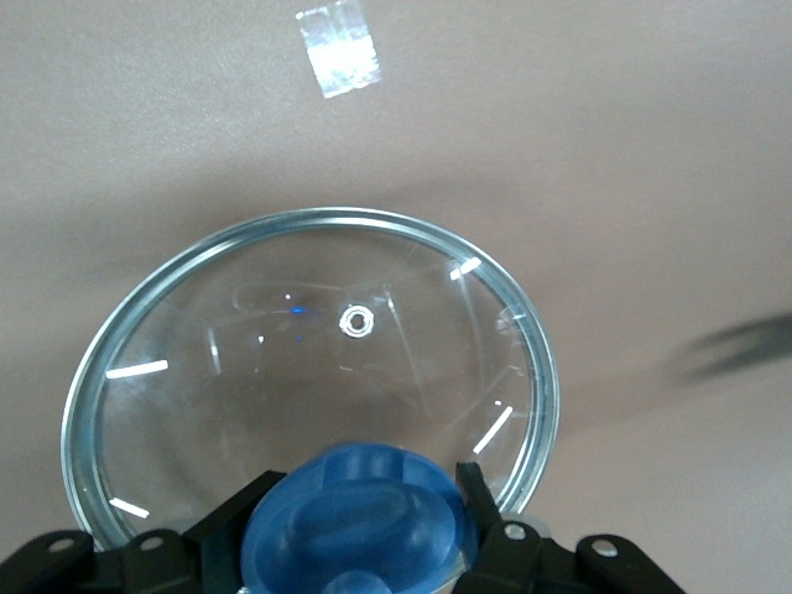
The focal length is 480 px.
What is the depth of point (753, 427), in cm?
30.9
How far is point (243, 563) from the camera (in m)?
0.12
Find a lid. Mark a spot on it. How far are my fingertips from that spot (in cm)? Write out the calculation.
Where the fingertips would meet: at (369, 483), depth: about 16.4 cm
Lid: at (303, 333), depth: about 19.9 cm
Forward = object depth - fingertip depth = 19.9 - 16.4 = 3.5 cm
Right of the fingertips: about -2.9 cm
Down from the fingertips: about -4.9 cm
Distance = sqrt(forward^2 + right^2 + down^2) = sqrt(3.5^2 + (-2.9)^2 + (-4.9)^2) = 6.7 cm
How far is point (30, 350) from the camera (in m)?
0.18
